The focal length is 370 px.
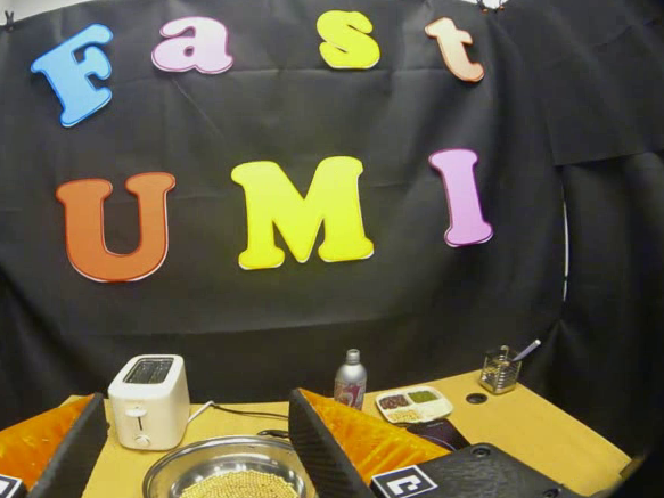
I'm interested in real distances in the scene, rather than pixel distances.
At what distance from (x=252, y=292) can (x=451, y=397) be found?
559mm

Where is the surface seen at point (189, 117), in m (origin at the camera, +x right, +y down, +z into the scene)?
(-0.345, -0.388, 0.828)

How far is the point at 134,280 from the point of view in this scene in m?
0.782

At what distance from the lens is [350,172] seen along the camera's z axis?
93.8 centimetres

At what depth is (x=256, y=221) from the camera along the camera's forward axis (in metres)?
0.874

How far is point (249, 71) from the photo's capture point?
870 millimetres

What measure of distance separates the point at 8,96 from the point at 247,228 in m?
0.876

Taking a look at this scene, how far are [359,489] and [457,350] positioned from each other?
1.006 metres

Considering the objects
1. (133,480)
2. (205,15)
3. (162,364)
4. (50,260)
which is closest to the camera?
(133,480)

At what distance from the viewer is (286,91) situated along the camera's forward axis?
0.896 metres

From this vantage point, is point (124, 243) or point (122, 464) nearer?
point (122, 464)

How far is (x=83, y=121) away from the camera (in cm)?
74.6

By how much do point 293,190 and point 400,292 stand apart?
407mm

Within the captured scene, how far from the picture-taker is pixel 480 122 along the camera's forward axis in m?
0.989

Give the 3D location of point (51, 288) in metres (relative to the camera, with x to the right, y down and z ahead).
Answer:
(-0.689, 0.123, 0.709)

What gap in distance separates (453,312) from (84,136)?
1.144 m

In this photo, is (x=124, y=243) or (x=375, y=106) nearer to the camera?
(x=124, y=243)

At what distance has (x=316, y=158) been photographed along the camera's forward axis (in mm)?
919

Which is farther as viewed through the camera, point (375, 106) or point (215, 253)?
point (375, 106)

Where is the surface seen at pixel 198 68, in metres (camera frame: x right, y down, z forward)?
(-0.324, -0.565, 0.836)

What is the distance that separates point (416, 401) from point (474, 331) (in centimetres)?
37.1

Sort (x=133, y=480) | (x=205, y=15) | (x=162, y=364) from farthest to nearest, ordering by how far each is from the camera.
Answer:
1. (x=205, y=15)
2. (x=162, y=364)
3. (x=133, y=480)

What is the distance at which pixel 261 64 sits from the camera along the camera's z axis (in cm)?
87.9
